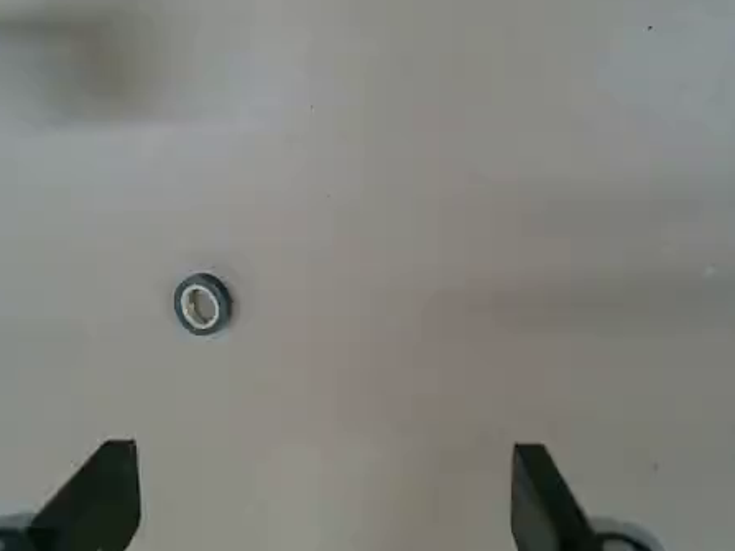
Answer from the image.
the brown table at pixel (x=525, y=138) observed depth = 559 mm.
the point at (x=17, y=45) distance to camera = 560 mm.
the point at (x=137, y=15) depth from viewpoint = 550 mm.
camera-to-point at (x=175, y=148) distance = 573 mm.
